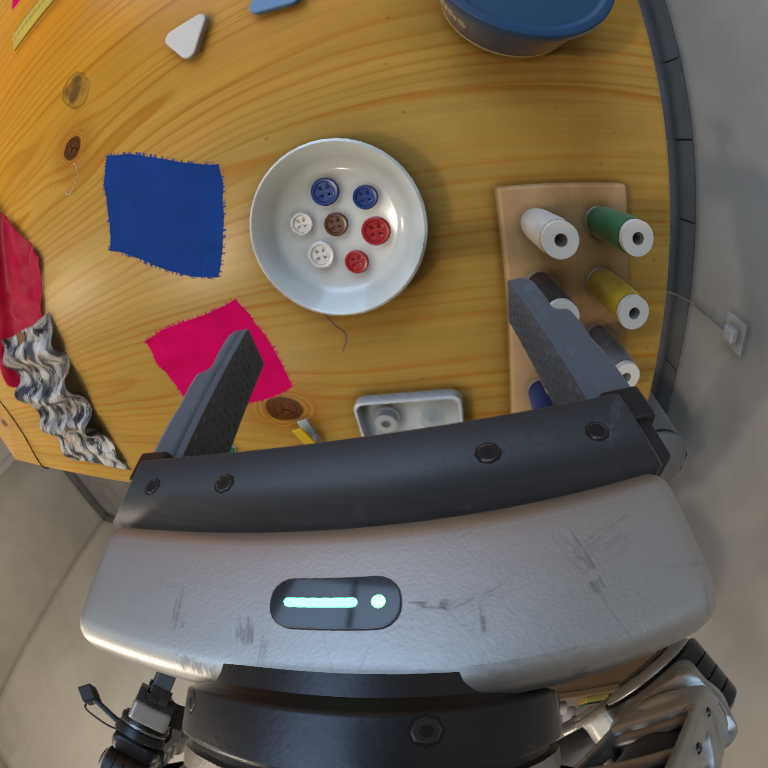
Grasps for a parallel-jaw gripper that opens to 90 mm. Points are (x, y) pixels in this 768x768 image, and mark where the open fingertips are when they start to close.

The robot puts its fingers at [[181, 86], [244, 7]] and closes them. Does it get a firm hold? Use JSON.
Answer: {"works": false, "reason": "misses"}

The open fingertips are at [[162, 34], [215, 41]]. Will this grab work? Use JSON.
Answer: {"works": true}

